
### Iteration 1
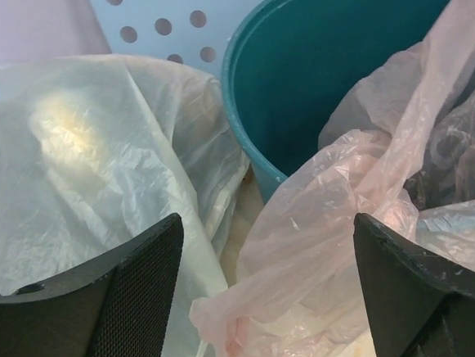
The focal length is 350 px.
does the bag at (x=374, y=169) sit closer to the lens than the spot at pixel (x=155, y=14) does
Yes.
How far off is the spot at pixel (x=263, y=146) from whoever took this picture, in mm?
383 millimeters.

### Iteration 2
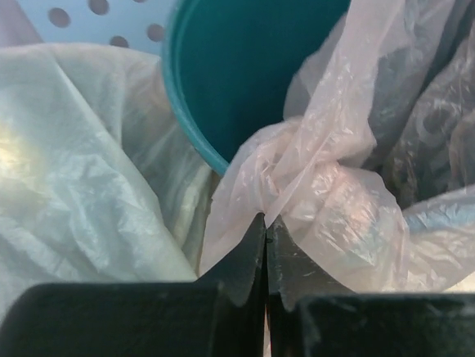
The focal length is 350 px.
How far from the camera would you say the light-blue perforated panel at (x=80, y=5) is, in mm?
374 millimeters.
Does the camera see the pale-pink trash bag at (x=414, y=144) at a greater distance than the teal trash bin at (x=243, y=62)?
No.
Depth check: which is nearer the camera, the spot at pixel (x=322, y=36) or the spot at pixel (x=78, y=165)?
The spot at pixel (x=78, y=165).

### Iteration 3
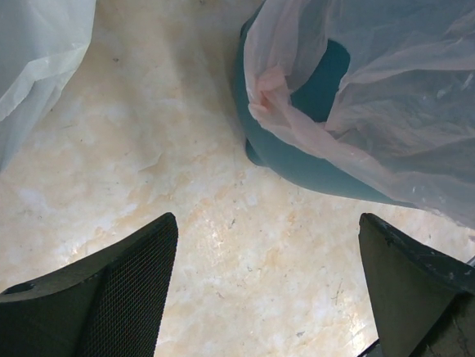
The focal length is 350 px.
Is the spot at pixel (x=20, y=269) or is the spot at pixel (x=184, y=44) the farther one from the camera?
The spot at pixel (x=184, y=44).
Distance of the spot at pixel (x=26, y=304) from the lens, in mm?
61 millimeters.
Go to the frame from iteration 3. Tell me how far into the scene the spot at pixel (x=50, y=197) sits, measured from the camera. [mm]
277 millimeters.
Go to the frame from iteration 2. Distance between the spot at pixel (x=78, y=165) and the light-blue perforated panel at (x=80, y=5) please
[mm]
202 millimeters.
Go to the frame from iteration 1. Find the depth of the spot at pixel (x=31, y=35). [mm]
429 millimeters.
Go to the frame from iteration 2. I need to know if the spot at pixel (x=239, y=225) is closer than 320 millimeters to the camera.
Yes.
